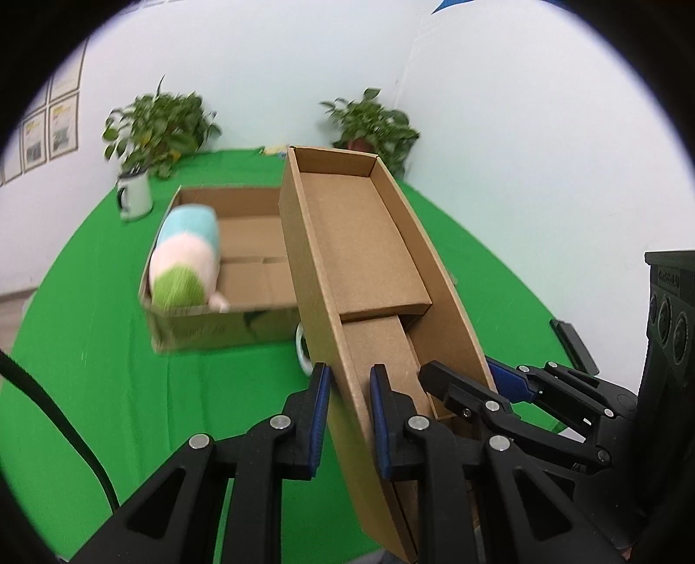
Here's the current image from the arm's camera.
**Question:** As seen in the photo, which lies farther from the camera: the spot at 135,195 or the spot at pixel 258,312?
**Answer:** spot at 135,195

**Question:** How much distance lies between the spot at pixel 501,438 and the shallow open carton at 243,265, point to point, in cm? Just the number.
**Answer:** 43.7

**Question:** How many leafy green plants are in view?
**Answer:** Two plants

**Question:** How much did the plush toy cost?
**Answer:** Can't tell from a photo

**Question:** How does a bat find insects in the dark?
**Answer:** It uses echolocation, making high-pitched calls and listening for the echoes.

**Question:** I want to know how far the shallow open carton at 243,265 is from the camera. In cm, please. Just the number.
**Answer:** 42.3

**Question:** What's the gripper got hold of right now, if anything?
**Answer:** It's gripping a long, open brown cardboard box by its side wall.

